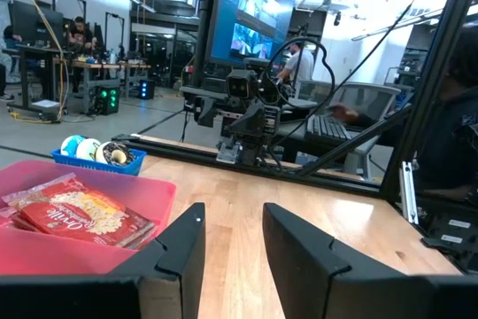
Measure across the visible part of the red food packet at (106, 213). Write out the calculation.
Physical size ≈ 18.0 cm
Edge pixels: (20, 197), (153, 223)
Size in pixels = √((153 - 20)² + (223 - 197)²) = 136 px
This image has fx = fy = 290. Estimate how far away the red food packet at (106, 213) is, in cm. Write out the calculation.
Depth = focal length × physical size / size in pixels = 290 × 18.0 / 136 = 38.4 cm
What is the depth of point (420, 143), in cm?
67.1
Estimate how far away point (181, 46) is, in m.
4.94
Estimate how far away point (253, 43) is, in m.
1.29
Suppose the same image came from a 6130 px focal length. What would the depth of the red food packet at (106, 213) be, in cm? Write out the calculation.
Depth = focal length × physical size / size in pixels = 6130 × 18.0 / 136 = 811.3 cm
